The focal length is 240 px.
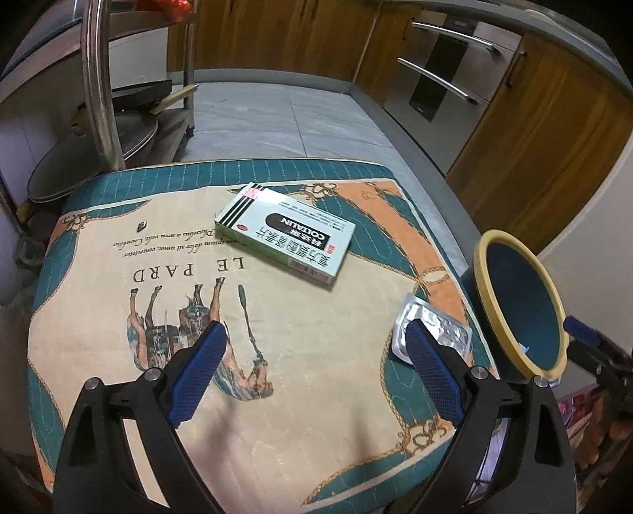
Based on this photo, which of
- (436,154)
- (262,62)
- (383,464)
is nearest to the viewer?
(383,464)

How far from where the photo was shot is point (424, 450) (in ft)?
0.469

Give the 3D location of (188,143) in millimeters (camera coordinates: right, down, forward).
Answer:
(-426, -396, 684)

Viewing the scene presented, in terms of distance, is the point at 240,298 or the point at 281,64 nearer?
the point at 240,298

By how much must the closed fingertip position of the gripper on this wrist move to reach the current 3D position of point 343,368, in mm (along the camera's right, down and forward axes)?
(24, 52, 50)

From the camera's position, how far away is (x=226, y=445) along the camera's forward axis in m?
0.126

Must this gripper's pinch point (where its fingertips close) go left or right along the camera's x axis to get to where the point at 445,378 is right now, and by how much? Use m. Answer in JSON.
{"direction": "right", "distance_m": 0.046}

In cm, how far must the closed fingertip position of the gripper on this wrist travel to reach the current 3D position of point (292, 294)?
8.3

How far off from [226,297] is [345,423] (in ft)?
0.458

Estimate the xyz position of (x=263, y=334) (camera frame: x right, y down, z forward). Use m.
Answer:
(-0.039, 0.059, 0.184)

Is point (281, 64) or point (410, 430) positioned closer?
point (410, 430)

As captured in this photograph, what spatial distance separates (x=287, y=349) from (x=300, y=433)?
0.067m

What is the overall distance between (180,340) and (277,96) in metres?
1.307

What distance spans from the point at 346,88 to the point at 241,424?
172.4 cm

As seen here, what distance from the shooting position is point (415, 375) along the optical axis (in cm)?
18.6

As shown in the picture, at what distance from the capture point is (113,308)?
15.7cm

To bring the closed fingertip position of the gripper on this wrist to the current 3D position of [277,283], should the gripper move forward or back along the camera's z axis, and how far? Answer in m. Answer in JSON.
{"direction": "forward", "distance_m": 0.084}

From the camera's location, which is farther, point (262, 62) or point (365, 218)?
point (262, 62)

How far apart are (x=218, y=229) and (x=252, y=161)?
12.7 cm

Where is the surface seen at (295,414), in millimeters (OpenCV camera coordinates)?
(-13, 113, 152)

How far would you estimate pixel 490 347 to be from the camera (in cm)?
21.3

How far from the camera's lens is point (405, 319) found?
0.210 m

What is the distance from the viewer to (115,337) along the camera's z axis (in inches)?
5.70

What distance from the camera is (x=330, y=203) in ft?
0.945

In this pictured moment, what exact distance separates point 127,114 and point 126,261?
17.88 inches

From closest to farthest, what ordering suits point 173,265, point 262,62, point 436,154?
point 173,265, point 436,154, point 262,62

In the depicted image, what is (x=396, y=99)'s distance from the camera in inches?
35.14
